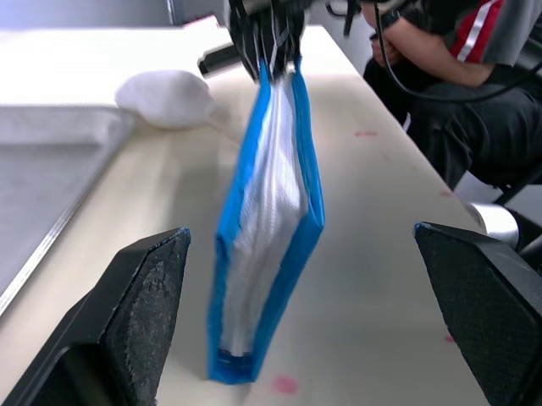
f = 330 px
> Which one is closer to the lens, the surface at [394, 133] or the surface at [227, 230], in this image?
surface at [227, 230]
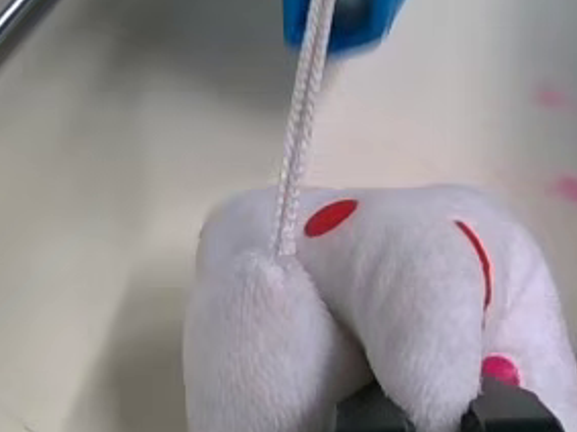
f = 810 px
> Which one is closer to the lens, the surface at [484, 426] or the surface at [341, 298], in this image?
surface at [484, 426]
